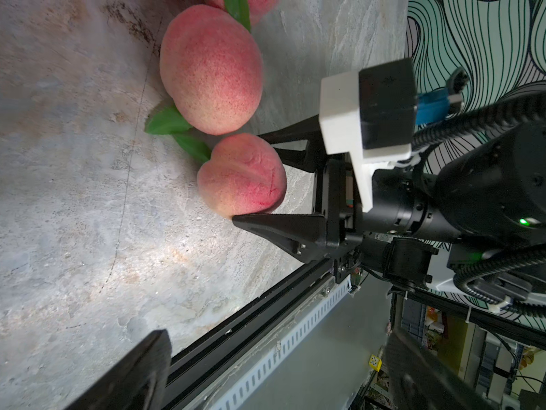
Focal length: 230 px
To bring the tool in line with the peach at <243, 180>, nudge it left.
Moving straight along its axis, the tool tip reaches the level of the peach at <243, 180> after 11.5 cm.
